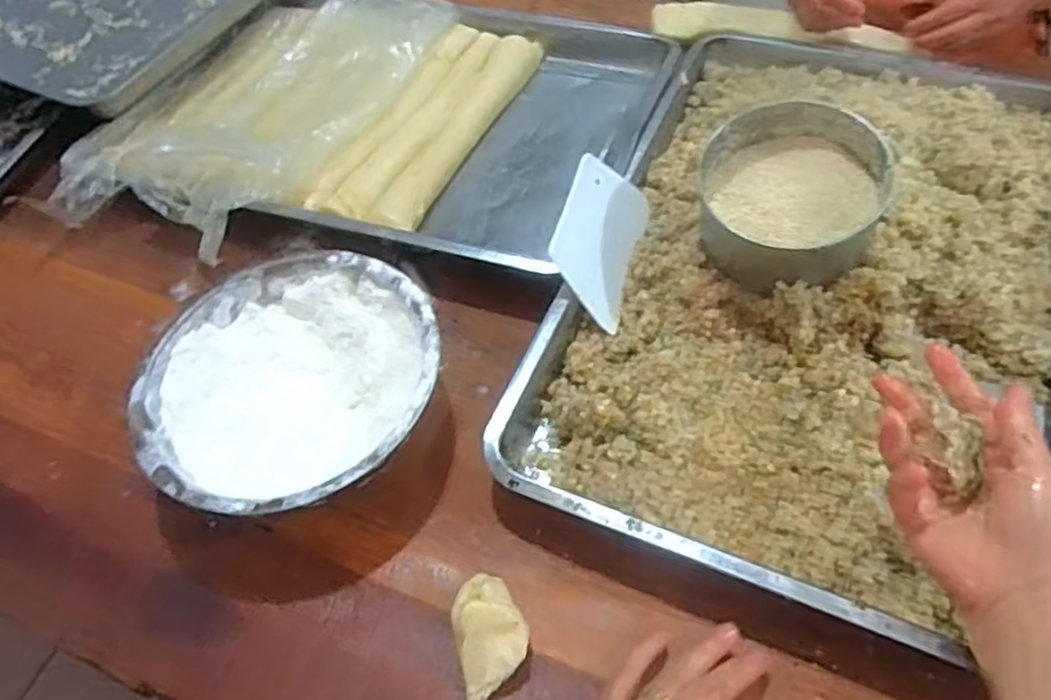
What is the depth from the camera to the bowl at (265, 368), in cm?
55.6
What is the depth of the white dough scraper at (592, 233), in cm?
61.8
